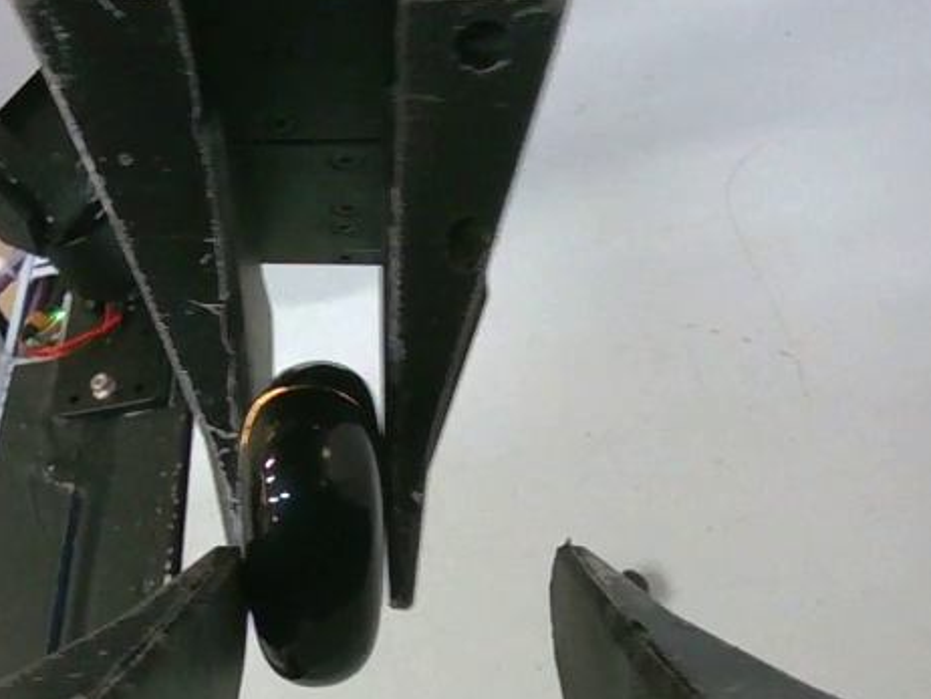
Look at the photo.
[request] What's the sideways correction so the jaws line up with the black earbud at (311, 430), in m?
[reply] 0.014 to the left
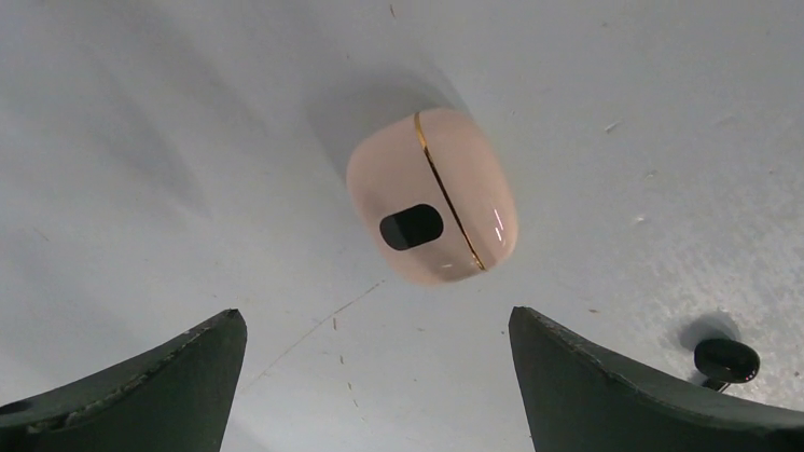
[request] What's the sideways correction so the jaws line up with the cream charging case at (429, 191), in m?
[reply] 0.015 to the right
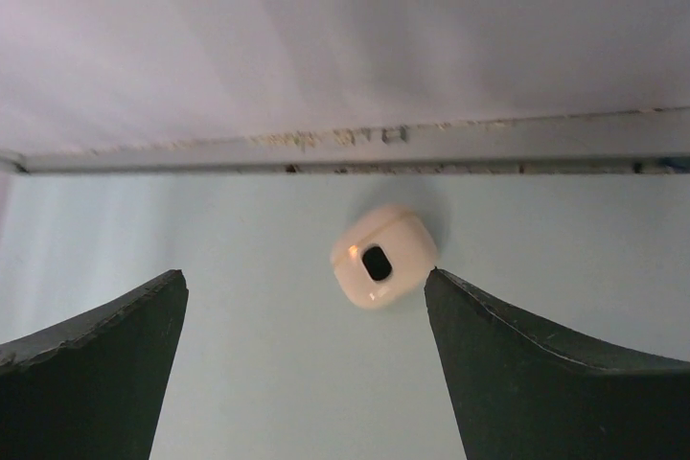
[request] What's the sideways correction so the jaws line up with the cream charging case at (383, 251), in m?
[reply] 0.040 to the right
